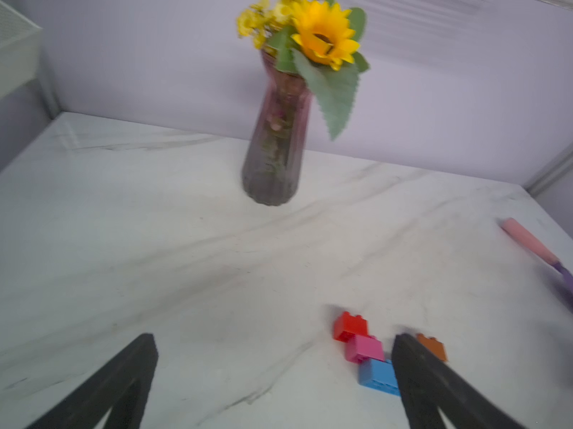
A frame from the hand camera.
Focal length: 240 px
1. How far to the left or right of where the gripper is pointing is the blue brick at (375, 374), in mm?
The left-right offset of the blue brick at (375, 374) with respect to the end effector is 107 mm to the right.
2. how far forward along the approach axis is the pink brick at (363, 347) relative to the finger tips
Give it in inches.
In the pointing direction, the distance still to close between the jaws and the pink brick at (363, 347) is 4.7 in.
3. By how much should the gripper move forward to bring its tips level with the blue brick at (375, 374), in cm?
Only counting the approach direction, the blue brick at (375, 374) is forward of the fingertip plane by 9.8 cm.
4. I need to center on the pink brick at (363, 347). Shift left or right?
Horizontally, the pink brick at (363, 347) is offset from the gripper to the right.
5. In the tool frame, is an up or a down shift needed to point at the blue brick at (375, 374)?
To aim directly at the blue brick at (375, 374), the end effector must shift, in its own frame, down.
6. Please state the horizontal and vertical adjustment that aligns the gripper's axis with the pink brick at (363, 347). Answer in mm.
Aligning the claw with the pink brick at (363, 347) in the tool frame takes 99 mm to the right and 170 mm down.
